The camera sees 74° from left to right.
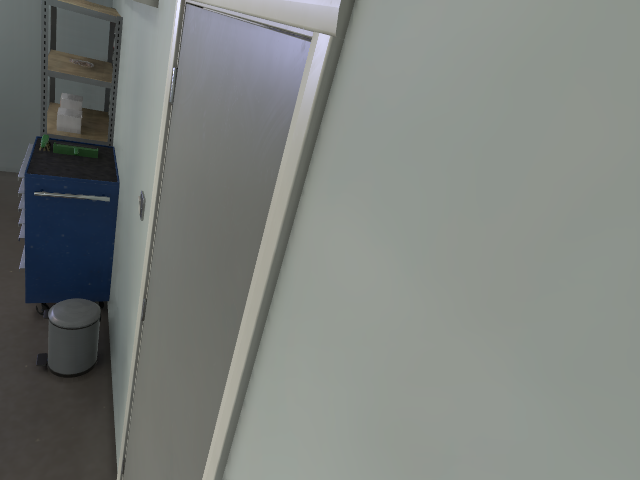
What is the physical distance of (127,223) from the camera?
79.95 inches

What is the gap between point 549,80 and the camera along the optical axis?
222 mm

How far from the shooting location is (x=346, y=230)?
0.383 meters

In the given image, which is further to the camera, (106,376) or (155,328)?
(106,376)

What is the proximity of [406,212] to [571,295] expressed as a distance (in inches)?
5.15

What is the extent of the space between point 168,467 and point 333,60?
100.8cm

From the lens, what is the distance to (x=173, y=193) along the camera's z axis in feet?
3.588

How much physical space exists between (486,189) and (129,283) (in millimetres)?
1867

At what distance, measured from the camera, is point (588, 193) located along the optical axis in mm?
203

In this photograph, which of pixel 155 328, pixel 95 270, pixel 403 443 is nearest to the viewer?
pixel 403 443

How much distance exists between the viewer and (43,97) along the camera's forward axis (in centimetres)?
281.1

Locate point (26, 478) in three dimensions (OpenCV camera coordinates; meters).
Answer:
(-1.273, 1.035, 1.836)

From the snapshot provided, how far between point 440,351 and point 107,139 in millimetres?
3418

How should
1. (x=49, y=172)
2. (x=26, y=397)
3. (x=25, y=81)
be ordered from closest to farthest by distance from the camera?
(x=26, y=397)
(x=49, y=172)
(x=25, y=81)

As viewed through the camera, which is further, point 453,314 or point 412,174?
point 412,174

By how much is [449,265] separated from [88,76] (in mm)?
3317

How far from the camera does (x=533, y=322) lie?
224 mm

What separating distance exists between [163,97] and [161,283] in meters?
0.560

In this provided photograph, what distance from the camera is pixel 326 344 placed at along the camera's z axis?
1.329 ft

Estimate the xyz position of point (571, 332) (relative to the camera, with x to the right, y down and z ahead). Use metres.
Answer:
(0.123, 0.045, 0.207)

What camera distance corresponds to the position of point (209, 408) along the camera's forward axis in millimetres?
737

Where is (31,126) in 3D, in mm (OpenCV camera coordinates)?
(-2872, -1130, 4212)

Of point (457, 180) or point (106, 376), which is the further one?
point (106, 376)
